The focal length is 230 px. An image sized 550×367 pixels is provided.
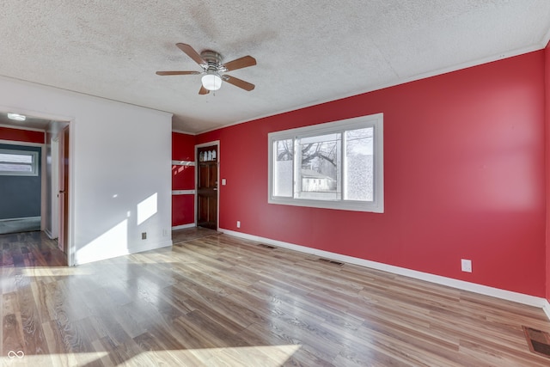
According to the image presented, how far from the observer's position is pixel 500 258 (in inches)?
94.3

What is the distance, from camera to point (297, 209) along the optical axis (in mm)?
4129

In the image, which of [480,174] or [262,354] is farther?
[480,174]

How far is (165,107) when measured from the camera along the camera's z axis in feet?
13.6

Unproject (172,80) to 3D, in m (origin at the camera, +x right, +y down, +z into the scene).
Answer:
(-1.34, -1.34, 3.03)

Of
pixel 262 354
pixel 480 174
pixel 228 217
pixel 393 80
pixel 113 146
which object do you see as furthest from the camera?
pixel 228 217

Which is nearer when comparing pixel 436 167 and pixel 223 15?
pixel 223 15

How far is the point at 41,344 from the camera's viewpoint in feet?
5.67

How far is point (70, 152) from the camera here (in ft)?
11.3

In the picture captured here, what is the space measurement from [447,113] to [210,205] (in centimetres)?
505

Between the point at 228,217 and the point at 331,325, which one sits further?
the point at 228,217

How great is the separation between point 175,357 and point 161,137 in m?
3.73

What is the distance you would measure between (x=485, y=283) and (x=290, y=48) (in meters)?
3.18

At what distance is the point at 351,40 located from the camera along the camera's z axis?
219 cm

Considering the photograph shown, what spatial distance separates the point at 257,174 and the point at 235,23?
3.04 m

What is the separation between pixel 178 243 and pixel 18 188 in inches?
237

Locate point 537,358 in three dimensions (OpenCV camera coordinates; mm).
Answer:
(1813, 1211, 1608)

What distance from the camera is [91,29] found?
2.01 m

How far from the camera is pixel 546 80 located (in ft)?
7.14

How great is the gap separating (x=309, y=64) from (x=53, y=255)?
4795mm

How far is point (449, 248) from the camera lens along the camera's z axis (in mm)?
2678

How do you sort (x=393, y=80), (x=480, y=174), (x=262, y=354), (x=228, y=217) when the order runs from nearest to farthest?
1. (x=262, y=354)
2. (x=480, y=174)
3. (x=393, y=80)
4. (x=228, y=217)

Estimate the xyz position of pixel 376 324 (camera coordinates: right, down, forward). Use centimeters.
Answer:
(87, 121, 199)
